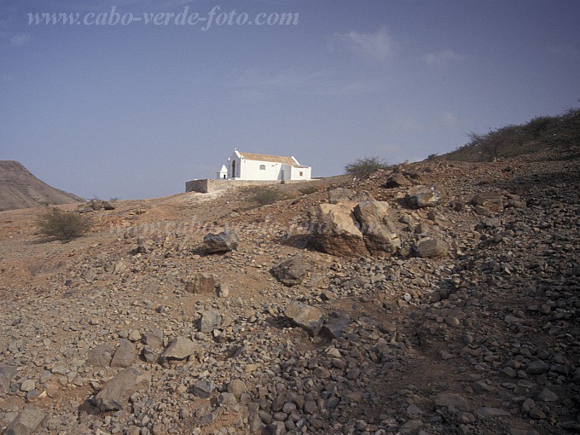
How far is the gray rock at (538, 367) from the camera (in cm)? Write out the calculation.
Opposite edges: (525, 370), (549, 367)
Real size: about 22.1 cm
Size in pixels = sqrt((549 - 525)^2 + (370 - 367)^2) = 24 px
Focal length: about 330 px
Distance from the camera = focal length * real size / size in pixels = 330 * 22.1 / 24 = 303.9 cm
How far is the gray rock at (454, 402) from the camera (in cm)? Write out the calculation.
Opposite edges: (434, 399), (470, 406)
Real size: about 31.6 cm
Size in pixels = sqrt((470 - 434)^2 + (406 - 399)^2) = 37 px
Distance from the camera = focal length * real size / size in pixels = 330 * 31.6 / 37 = 281.8 cm
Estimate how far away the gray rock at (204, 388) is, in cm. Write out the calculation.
Opposite edges: (191, 389), (214, 389)
Real size: about 26.4 cm
Size in pixels = 214 - 191 = 23 px
Distance from the camera = focal length * real size / size in pixels = 330 * 26.4 / 23 = 378.8 cm
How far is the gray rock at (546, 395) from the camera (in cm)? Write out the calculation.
Opposite edges: (536, 396), (558, 396)
Real size: about 17.6 cm
Size in pixels = 558 - 536 = 22 px
Distance from the camera = focal length * real size / size in pixels = 330 * 17.6 / 22 = 264.0 cm
